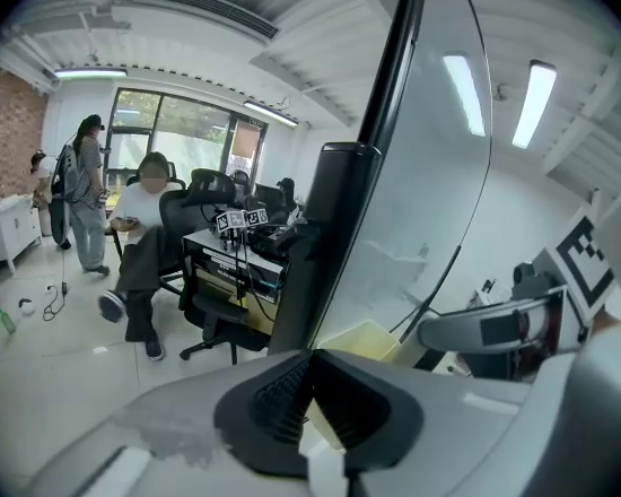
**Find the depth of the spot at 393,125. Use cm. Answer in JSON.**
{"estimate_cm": 10.7}

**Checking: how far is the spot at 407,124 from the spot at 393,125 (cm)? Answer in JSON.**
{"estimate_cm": 3.0}

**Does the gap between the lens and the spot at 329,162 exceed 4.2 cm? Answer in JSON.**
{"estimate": true}

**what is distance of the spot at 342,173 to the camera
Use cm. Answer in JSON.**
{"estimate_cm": 10.0}

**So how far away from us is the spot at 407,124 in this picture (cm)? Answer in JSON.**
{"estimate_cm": 12.0}

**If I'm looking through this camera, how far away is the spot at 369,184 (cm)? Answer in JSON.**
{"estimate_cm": 10.3}

